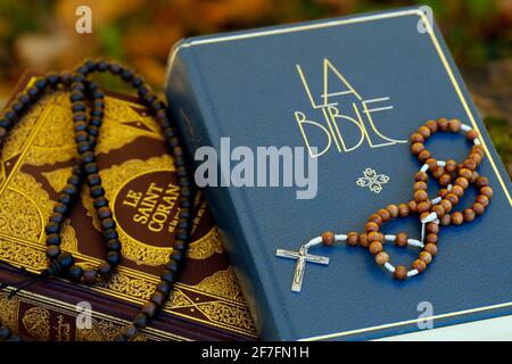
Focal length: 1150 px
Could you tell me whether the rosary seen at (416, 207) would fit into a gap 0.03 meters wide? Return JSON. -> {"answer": false}
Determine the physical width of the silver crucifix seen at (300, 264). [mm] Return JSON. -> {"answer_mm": 24}
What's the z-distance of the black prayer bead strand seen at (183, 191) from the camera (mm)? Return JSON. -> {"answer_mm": 650}
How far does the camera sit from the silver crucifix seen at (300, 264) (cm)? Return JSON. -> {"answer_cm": 58.9}
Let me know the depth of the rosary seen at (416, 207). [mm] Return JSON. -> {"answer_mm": 605}
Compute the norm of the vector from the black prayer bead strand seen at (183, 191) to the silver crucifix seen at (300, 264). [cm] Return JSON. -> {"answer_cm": 9.6}
